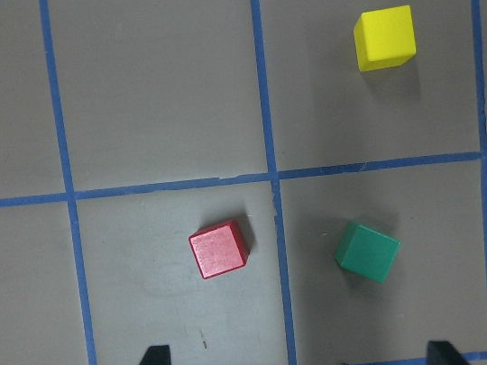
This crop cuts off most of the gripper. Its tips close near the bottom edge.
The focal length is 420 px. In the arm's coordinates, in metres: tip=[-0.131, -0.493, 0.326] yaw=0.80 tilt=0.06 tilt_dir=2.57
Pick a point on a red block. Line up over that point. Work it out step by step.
Red block: pixel (219, 248)
Spot straight below the gripper: (279, 237)
Gap right in the image ≈ -0.064 m
Gap up in the image ≈ -0.004 m
Image right, in the arm's axes = (cos(yaw), sin(yaw)) = (cos(0.80), sin(0.80)) = (0.697, 0.717)
Image up, in the arm's axes = (-sin(yaw), cos(yaw)) = (-0.717, 0.697)
Move = gap right × image right + gap up × image up = -0.064 × (0.697, 0.717) + (-0.004) × (-0.717, 0.697) = (-0.042, -0.049) m
New position = tip + move = (-0.131, -0.493) + (-0.042, -0.049) = (-0.173, -0.542) m
Distance to move = √((-0.042)² + (-0.049)²) = 0.065 m
Already lined up (within 0.02 m)? 0.065 ≥ 0.02, so no
